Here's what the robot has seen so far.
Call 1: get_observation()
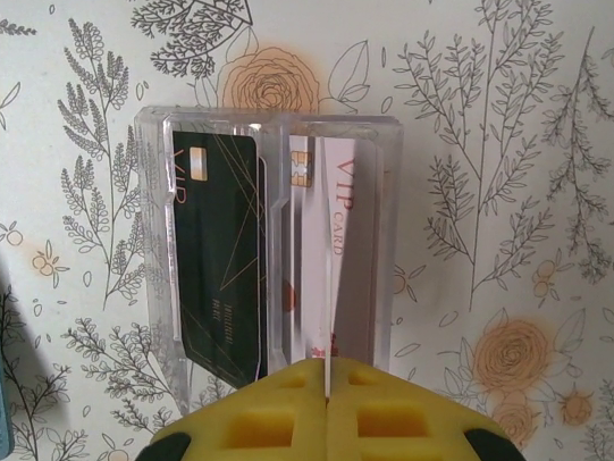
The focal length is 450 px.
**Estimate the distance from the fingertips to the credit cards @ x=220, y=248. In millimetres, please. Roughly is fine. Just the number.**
69

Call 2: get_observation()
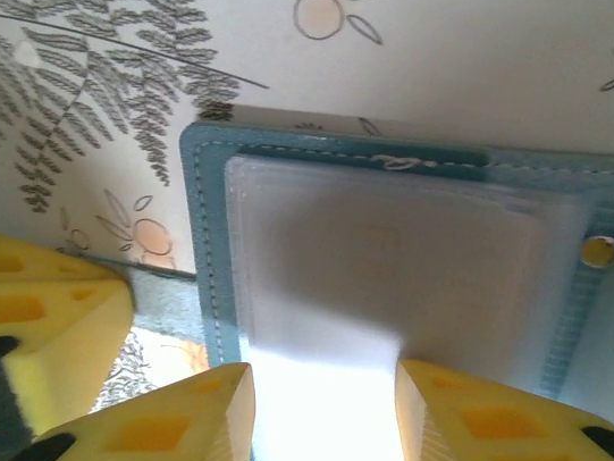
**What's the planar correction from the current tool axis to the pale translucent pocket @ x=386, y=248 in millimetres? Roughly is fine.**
right 12; up 29

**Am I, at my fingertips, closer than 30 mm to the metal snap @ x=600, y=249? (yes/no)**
no

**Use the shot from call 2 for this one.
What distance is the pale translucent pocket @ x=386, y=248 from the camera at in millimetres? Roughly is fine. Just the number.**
86

